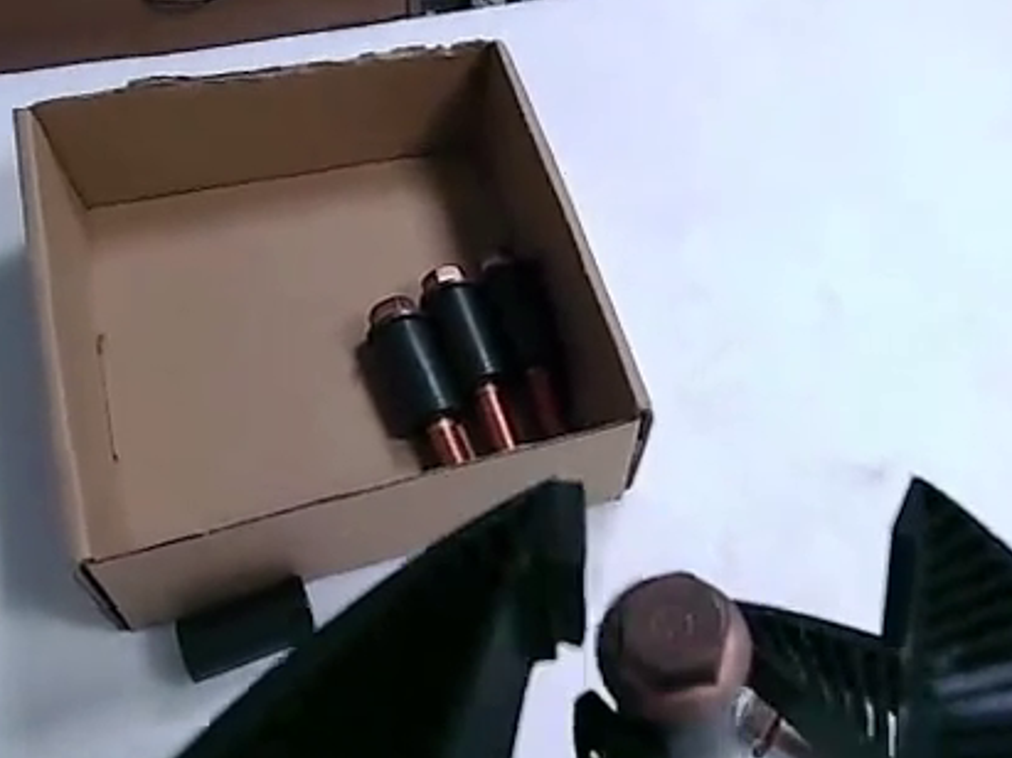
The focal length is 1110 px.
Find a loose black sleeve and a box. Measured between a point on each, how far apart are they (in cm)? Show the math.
Loose black sleeve: at (240, 631), depth: about 29.9 cm
Box: at (89, 355), depth: about 33.8 cm
Offset in the image plane: about 9.4 cm
Depth offset = 33.8 - 29.9 = 3.9 cm
Distance = sqrt(offset in the image plane^2 + depth offset^2) = sqrt(9.4^2 + 3.9^2) = 10.2 cm
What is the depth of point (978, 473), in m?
0.376
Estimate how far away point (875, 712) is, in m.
0.157
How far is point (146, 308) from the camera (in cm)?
36.3
